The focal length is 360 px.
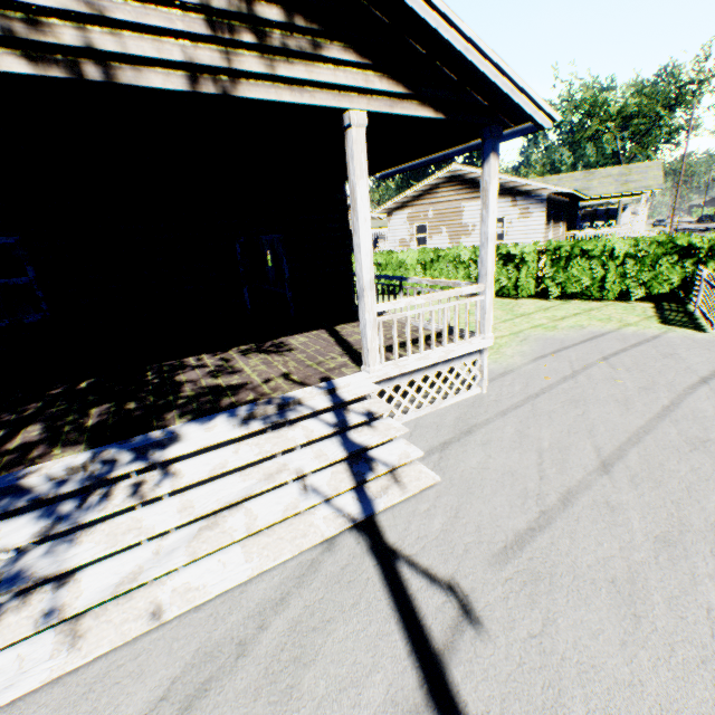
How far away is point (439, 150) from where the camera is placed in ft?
22.6

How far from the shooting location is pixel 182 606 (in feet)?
10.0

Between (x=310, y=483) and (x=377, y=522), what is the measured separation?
876mm

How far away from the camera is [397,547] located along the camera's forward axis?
3.67m

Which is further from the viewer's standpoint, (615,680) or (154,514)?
(154,514)

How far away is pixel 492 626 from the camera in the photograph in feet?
9.45

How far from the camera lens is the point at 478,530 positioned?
150 inches

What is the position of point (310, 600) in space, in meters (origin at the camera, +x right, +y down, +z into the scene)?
(-0.43, 2.18, 3.21)

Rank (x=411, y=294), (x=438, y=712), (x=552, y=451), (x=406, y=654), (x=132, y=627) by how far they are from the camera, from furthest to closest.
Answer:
1. (x=411, y=294)
2. (x=552, y=451)
3. (x=132, y=627)
4. (x=406, y=654)
5. (x=438, y=712)

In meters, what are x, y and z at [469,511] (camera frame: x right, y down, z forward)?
(1.28, 1.75, 4.07)

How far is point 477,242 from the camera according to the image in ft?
74.3

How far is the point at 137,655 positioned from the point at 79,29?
519 centimetres

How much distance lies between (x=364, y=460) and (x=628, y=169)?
35.5 m

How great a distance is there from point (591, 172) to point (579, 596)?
1431 inches

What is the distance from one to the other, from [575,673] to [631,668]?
0.40 meters

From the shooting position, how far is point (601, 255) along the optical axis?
13.1 m

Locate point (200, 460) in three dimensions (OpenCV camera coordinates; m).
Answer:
(-1.78, 1.17, 4.06)

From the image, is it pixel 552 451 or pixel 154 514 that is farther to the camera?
pixel 552 451

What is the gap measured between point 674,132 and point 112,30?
62.2 metres

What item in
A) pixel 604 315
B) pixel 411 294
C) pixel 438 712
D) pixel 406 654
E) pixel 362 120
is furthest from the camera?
pixel 411 294

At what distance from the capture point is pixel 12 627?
2.79 m

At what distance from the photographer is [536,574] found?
3.27 meters

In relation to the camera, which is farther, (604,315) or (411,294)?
(411,294)
